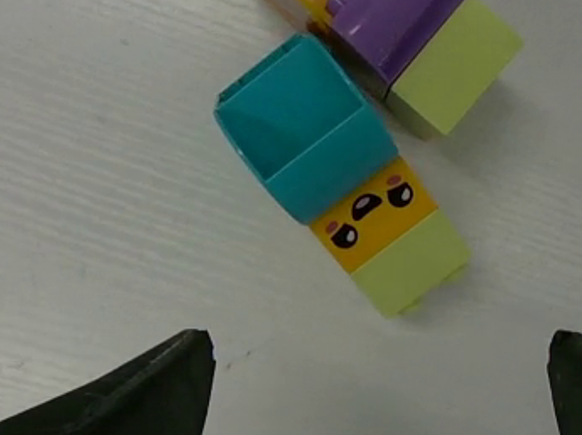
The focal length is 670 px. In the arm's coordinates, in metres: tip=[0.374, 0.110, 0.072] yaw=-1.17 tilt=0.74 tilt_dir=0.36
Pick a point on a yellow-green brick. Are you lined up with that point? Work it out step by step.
Yellow-green brick: at (463, 59)
Spot straight below the gripper: (373, 308)
Gap right in the image ≈ 0.023 m
Gap up in the image ≈ 0.066 m
Image right, in the arm's axes = (cos(yaw), sin(yaw)) = (cos(-1.17), sin(-1.17)) = (0.390, -0.921)
Image up, in the arm's axes = (-sin(yaw), cos(yaw)) = (0.921, 0.390)
Move = gap right · image right + gap up · image up = 0.023 · (0.390, -0.921) + 0.066 · (0.921, 0.390) = (0.070, 0.005) m
New position = tip + move = (0.374, 0.110) + (0.070, 0.005) = (0.444, 0.115) m
Distance to move = √(0.070² + 0.005²) = 0.070 m
Lined up (within 0.02 m)? 0.070 ≥ 0.02, so no
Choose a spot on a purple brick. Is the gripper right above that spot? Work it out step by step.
Purple brick: at (388, 17)
Spot straight below the gripper: (373, 308)
Gap right in the image ≈ 0.003 m
Gap up in the image ≈ 0.075 m
Image right, in the arm's axes = (cos(yaw), sin(yaw)) = (cos(-1.17), sin(-1.17)) = (0.390, -0.921)
Image up, in the arm's axes = (-sin(yaw), cos(yaw)) = (0.921, 0.390)
Move = gap right · image right + gap up · image up = 0.003 · (0.390, -0.921) + 0.075 · (0.921, 0.390) = (0.070, 0.026) m
New position = tip + move = (0.374, 0.110) + (0.070, 0.026) = (0.444, 0.136) m
Distance to move = √(0.070² + 0.026²) = 0.075 m
Lined up (within 0.02 m)? 0.075 ≥ 0.02, so no
